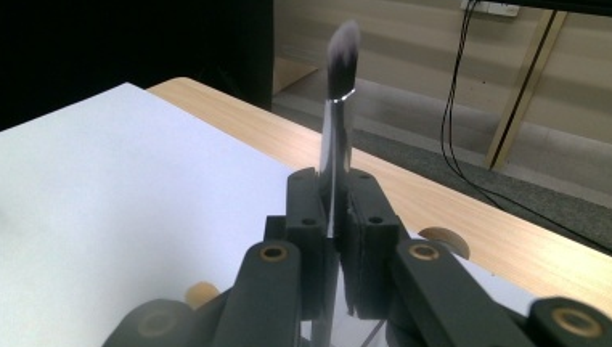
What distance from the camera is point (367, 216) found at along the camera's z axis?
7.9cm

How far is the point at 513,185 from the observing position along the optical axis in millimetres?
1426

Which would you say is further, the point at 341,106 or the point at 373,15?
the point at 373,15

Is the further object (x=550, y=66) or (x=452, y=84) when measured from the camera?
(x=452, y=84)

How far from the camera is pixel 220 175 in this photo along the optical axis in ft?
1.274

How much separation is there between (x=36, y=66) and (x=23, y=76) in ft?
0.118

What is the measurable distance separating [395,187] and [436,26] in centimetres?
110.5

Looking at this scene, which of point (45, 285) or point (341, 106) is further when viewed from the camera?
point (45, 285)

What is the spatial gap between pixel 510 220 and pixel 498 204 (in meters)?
1.120

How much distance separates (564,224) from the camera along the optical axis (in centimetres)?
126.5

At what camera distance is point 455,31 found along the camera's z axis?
4.096ft

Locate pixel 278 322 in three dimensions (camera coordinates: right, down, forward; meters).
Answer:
(-0.004, 0.022, 0.052)

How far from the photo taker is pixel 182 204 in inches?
13.90

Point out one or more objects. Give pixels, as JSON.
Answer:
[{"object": "makeup brush", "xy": [338, 111]}]

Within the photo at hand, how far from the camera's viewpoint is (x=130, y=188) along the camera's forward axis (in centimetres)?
37.3

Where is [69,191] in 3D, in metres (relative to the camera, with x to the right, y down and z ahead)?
(-0.257, 0.020, 0.371)

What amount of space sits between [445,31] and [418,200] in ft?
3.642

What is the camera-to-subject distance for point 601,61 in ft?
3.472
